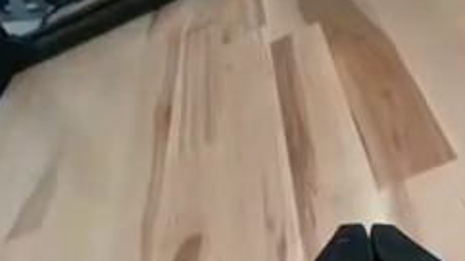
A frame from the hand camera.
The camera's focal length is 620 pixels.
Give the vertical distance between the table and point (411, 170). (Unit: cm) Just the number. 0.0
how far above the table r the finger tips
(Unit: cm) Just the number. 12.7
